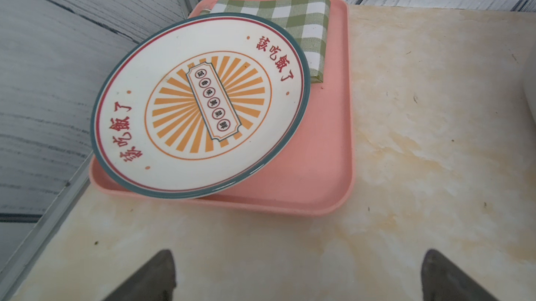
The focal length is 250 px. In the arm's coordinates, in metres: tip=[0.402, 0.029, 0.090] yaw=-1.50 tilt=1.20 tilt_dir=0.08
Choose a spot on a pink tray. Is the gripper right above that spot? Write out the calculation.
Pink tray: at (305, 182)
Going straight down, the gripper lands at: (292, 293)
Offset right in the picture ≈ 0.011 m
Offset up in the picture ≈ 0.069 m
Picture right, in the arm's axes = (cos(yaw), sin(yaw)) = (cos(-1.50), sin(-1.50)) = (0.071, -0.997)
Picture up, in the arm's axes = (-sin(yaw), cos(yaw)) = (0.997, 0.071)
Move = offset right × picture right + offset up × picture up = 0.011 × (0.071, -0.997) + 0.069 × (0.997, 0.071) = (0.070, -0.006) m
New position = tip + move = (0.402, 0.029) + (0.070, -0.006) = (0.472, 0.023) m
Distance to move = √(0.070² + (-0.006)²) = 0.070 m
Lined up (within 0.02 m)? 0.070 ≥ 0.02, so no
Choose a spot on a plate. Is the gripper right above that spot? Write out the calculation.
Plate: at (203, 97)
Going straight down, the gripper lands at: (292, 293)
Offset right in the picture ≈ -0.086 m
Offset up in the picture ≈ 0.150 m
Picture right, in the arm's axes = (cos(yaw), sin(yaw)) = (cos(-1.50), sin(-1.50)) = (0.071, -0.997)
Picture up, in the arm's axes = (-sin(yaw), cos(yaw)) = (0.997, 0.071)
Move = offset right × picture right + offset up × picture up = -0.086 × (0.071, -0.997) + 0.150 × (0.997, 0.071) = (0.143, 0.096) m
New position = tip + move = (0.402, 0.029) + (0.143, 0.096) = (0.545, 0.125) m
Distance to move = √(0.143² + 0.096²) = 0.172 m
Lined up (within 0.02 m)? 0.172 ≥ 0.02, so no
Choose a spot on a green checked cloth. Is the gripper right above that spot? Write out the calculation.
Green checked cloth: at (299, 15)
Going straight down, the gripper lands at: (292, 293)
Offset right in the picture ≈ 0.014 m
Offset up in the picture ≈ 0.280 m
Picture right, in the arm's axes = (cos(yaw), sin(yaw)) = (cos(-1.50), sin(-1.50)) = (0.071, -0.997)
Picture up, in the arm's axes = (-sin(yaw), cos(yaw)) = (0.997, 0.071)
Move = offset right × picture right + offset up × picture up = 0.014 × (0.071, -0.997) + 0.280 × (0.997, 0.071) = (0.280, 0.006) m
New position = tip + move = (0.402, 0.029) + (0.280, 0.006) = (0.682, 0.035) m
Distance to move = √(0.280² + 0.006²) = 0.280 m
Lined up (within 0.02 m)? 0.280 ≥ 0.02, so no
